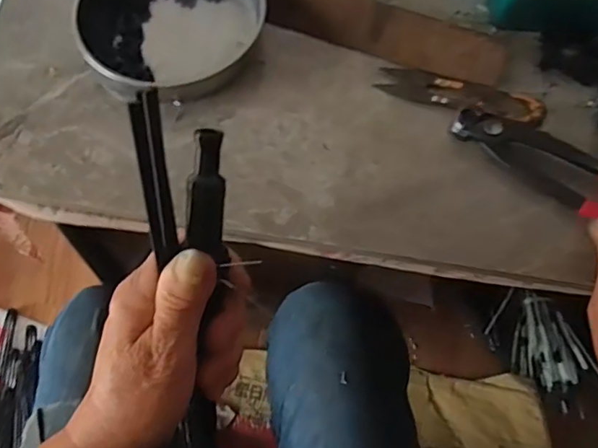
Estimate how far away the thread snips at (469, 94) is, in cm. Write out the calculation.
Edges: (382, 78), (546, 116)
True span ≈ 12.0 cm
Span in pixels = √((546 - 382)² + (116 - 78)²) = 168 px
Focal length ≈ 550 px
Depth = focal length · true span / span in pixels = 550 · 12.0 / 168 = 39.3 cm
